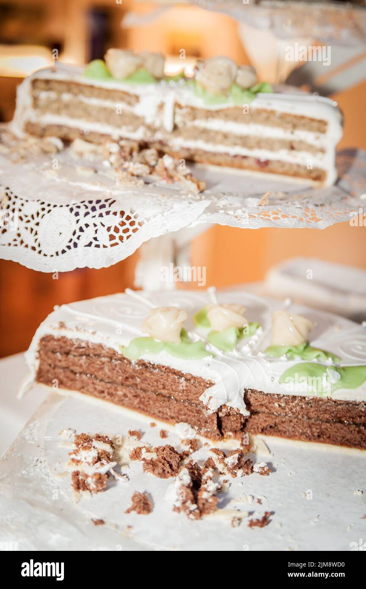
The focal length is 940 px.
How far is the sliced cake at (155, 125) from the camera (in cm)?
75.4
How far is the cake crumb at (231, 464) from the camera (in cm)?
64.7
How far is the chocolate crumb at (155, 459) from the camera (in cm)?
64.5
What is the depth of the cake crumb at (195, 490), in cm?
61.3
